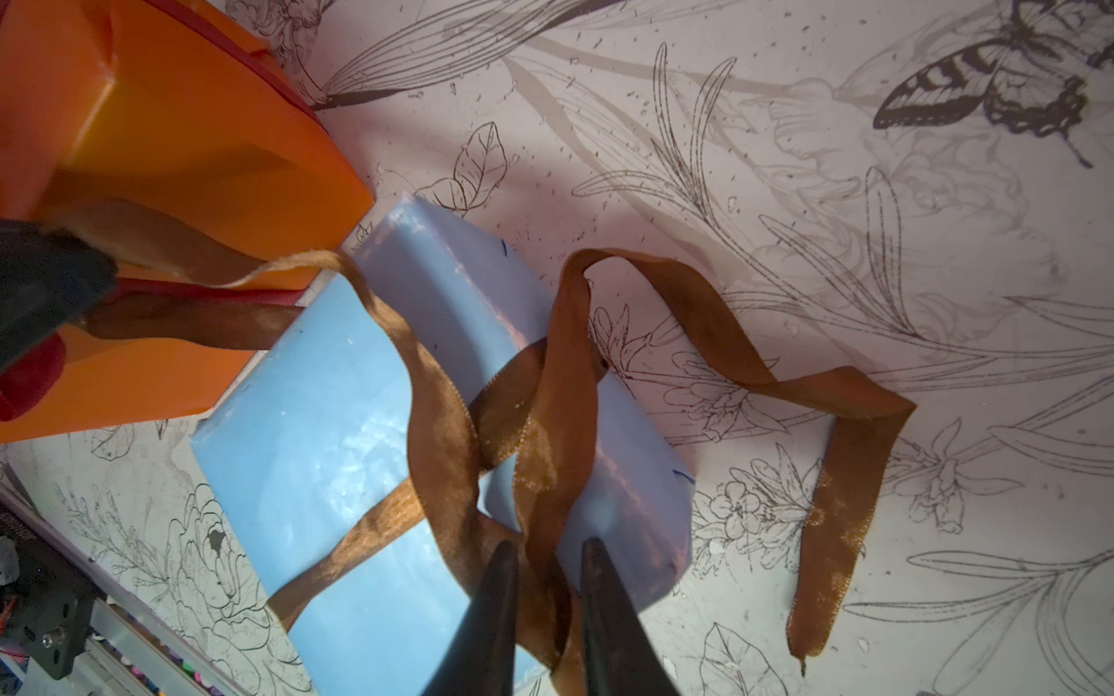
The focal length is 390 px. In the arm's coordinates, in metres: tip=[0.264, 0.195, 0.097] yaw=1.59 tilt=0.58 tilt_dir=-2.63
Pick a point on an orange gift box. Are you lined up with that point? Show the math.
Orange gift box: pixel (152, 109)
Spot straight below the gripper: (551, 562)
Offset right in the picture ~ -0.134 m
Offset up in the picture ~ 0.122 m
Picture right, in the arm's axes = (cos(yaw), sin(yaw)) = (cos(1.59), sin(1.59)) = (-0.019, 1.000)
Picture up, in the arm's axes = (-sin(yaw), cos(yaw)) = (-1.000, -0.019)
Move = offset right * picture right + offset up * picture up = -0.134 * (-0.019, 1.000) + 0.122 * (-1.000, -0.019) = (-0.119, -0.136) m
Goal = tip + move = (0.264, 0.195) + (-0.119, -0.136) = (0.145, 0.059) m
Length of the move = sqrt((-0.119)**2 + (-0.136)**2) = 0.181 m
Lined up (within 0.02 m)? 0.181 >= 0.02, so no
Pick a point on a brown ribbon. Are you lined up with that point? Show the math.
Brown ribbon: pixel (145, 238)
Spot straight below the gripper: (551, 562)
Offset right in the picture ~ -0.111 m
Offset up in the picture ~ 0.077 m
Picture right, in the arm's axes = (cos(yaw), sin(yaw)) = (cos(1.59), sin(1.59)) = (-0.019, 1.000)
Picture up, in the arm's axes = (-sin(yaw), cos(yaw)) = (-1.000, -0.019)
Move = offset right * picture right + offset up * picture up = -0.111 * (-0.019, 1.000) + 0.077 * (-1.000, -0.019) = (-0.075, -0.112) m
Goal = tip + move = (0.264, 0.195) + (-0.075, -0.112) = (0.189, 0.083) m
Length of the move = sqrt((-0.075)**2 + (-0.112)**2) = 0.135 m
Lined up (within 0.02 m)? 0.135 >= 0.02, so no
